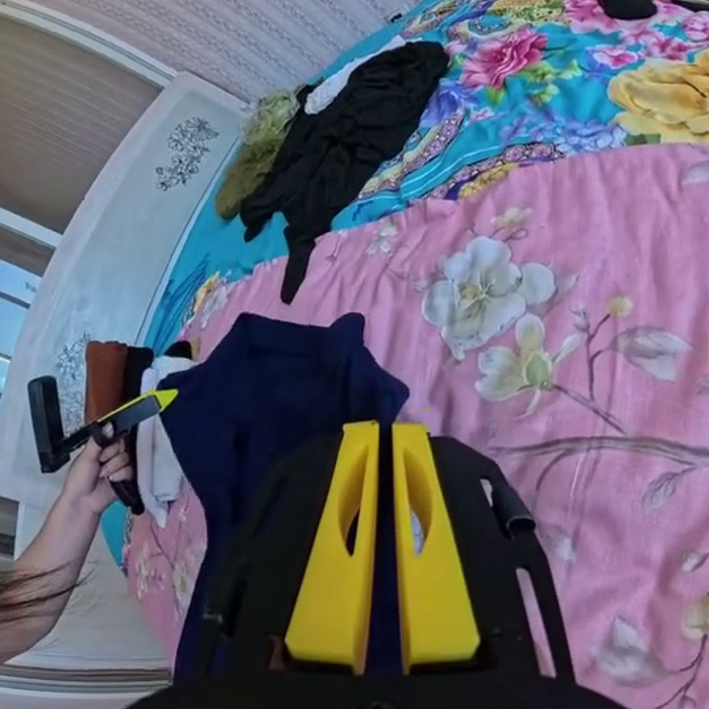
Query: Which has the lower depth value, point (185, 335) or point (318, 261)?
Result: point (318, 261)
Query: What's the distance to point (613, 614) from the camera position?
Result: 14.3 cm
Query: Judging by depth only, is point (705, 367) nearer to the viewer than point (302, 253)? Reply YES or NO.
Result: YES
